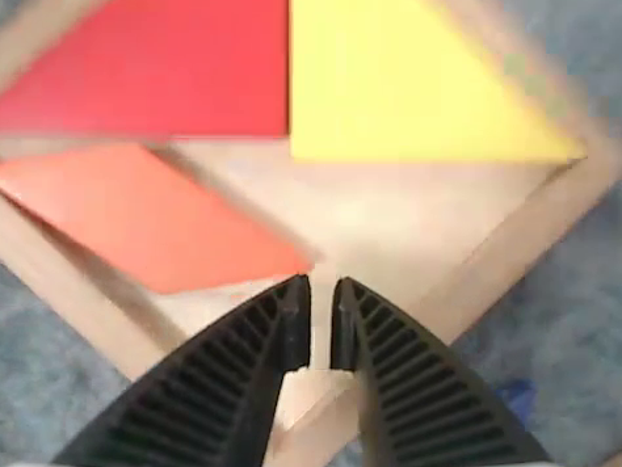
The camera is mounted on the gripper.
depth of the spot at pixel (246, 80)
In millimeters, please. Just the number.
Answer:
136
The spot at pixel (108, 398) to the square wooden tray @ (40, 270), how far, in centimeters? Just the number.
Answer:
3.6
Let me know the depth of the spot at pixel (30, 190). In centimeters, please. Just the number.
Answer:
13.6
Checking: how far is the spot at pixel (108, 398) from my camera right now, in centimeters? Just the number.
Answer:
14.9
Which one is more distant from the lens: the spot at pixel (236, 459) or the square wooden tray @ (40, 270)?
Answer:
square wooden tray @ (40, 270)
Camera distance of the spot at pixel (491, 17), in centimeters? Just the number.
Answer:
13.5
